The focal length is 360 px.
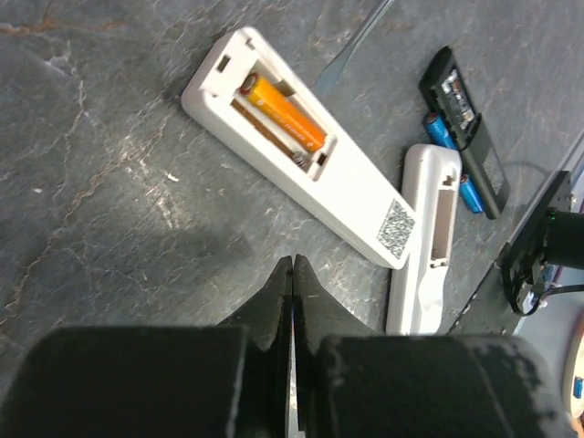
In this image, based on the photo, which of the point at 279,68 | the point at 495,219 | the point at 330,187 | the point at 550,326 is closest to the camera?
the point at 279,68

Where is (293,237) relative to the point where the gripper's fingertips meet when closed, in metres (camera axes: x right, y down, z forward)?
(0.000, -0.011, 0.029)

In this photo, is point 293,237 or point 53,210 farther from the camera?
point 293,237

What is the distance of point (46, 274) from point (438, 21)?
26.0 centimetres

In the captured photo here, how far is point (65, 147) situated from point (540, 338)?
0.587 meters

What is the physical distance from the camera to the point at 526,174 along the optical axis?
1.247ft

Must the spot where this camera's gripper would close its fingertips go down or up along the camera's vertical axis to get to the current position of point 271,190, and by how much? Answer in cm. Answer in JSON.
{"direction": "up", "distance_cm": 3.3}

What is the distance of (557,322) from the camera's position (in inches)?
21.17

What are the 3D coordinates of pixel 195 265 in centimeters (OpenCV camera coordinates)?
(-4.2, 1.8, 14.6)

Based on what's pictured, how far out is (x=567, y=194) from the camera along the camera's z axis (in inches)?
17.79

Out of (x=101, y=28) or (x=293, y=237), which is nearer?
(x=101, y=28)

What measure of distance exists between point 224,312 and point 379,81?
15.1 cm

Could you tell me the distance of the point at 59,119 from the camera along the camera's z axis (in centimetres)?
11.0

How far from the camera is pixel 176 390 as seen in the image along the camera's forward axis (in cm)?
3.1

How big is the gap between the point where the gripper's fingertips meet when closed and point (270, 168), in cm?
4.2

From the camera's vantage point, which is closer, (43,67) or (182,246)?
(43,67)

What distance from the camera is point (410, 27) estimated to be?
21.6 cm

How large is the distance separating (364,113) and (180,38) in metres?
0.107

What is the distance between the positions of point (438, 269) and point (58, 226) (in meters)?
0.211

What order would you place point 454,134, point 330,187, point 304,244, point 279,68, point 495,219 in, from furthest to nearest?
1. point 495,219
2. point 454,134
3. point 304,244
4. point 330,187
5. point 279,68

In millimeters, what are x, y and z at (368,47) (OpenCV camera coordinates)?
(39, -94, 195)

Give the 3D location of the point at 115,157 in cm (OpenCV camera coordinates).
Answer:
(-6.2, -2.1, 12.2)

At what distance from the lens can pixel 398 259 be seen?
205mm

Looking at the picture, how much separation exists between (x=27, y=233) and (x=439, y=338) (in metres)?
0.122

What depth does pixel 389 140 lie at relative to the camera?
0.217 metres

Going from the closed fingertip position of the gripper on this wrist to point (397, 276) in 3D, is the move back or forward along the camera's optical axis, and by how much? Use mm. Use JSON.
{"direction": "forward", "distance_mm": 81}

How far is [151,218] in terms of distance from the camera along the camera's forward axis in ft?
0.432
